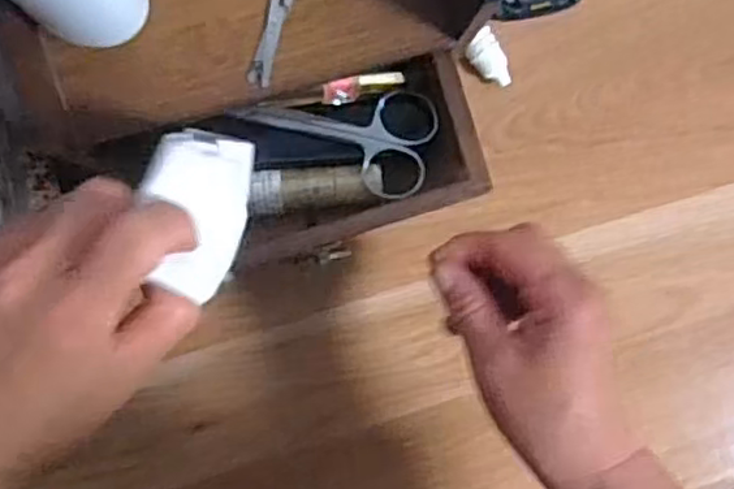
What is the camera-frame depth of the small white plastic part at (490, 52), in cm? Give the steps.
Edge pixels: (477, 31), (507, 88)
True size across the line of sight ~ 3.8 cm
Apparent size = sqrt((507 - 477)**2 + (88 - 31)**2) = 64 px
Focal length ~ 810 px
Distance = focal length * true size / apparent size = 810 * 3.8 / 64 = 48.1 cm
